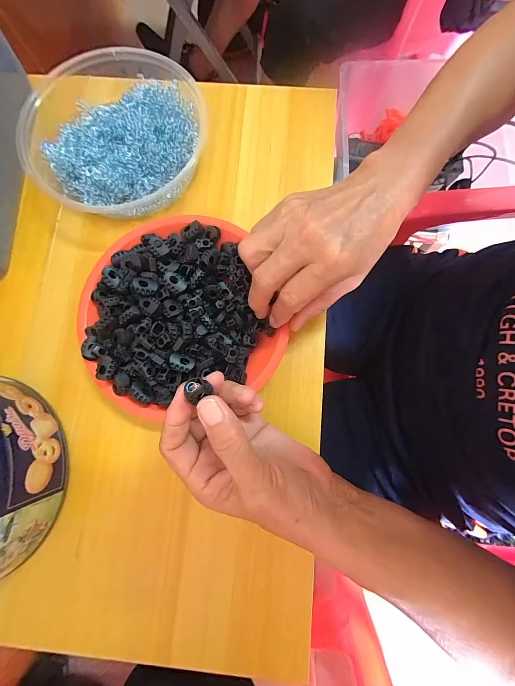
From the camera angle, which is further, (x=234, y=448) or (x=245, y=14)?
(x=245, y=14)

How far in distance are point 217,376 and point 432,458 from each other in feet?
0.947

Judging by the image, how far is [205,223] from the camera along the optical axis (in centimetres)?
28.2

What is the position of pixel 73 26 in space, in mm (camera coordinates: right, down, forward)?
(-576, -993, 891)

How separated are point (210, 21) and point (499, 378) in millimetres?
1164

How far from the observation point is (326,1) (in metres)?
0.621

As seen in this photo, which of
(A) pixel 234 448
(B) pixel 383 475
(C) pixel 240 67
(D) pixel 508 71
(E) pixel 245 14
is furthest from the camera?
(C) pixel 240 67

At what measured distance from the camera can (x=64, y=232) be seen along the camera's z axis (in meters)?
0.308

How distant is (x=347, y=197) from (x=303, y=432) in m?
0.199

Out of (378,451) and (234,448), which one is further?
(378,451)

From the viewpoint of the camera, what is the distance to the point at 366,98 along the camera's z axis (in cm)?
59.8

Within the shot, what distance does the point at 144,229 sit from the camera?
28.3 centimetres

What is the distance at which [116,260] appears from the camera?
0.274 meters

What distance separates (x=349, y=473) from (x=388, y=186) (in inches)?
13.08

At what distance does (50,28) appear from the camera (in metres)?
0.906

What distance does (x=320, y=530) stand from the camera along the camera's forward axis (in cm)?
18.4

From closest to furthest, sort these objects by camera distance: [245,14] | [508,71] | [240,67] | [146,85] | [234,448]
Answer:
[234,448] < [508,71] < [146,85] < [245,14] < [240,67]

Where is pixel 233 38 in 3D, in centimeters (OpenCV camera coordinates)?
(-7.3, -92.1, 86.0)

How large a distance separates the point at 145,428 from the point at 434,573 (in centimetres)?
26.1

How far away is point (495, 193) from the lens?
349 mm

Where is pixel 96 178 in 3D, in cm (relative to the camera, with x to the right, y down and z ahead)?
(-16.1, -16.5, 28.5)

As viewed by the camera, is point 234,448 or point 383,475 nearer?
point 234,448

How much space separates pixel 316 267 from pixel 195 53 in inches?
40.22
